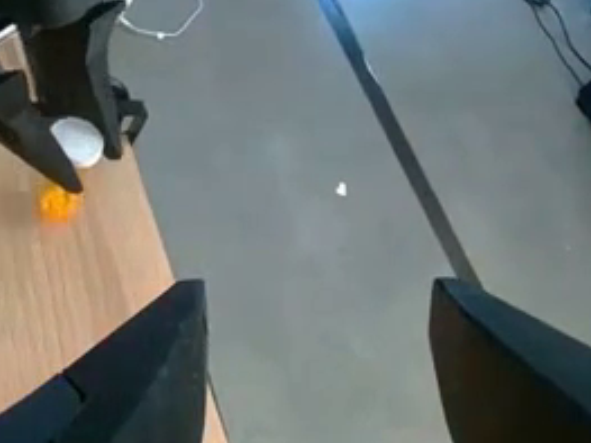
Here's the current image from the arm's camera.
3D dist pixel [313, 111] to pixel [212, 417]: 1.69 m
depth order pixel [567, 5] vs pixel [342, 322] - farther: pixel [567, 5]
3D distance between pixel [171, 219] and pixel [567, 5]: 2.19 m
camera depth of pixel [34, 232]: 0.39 m
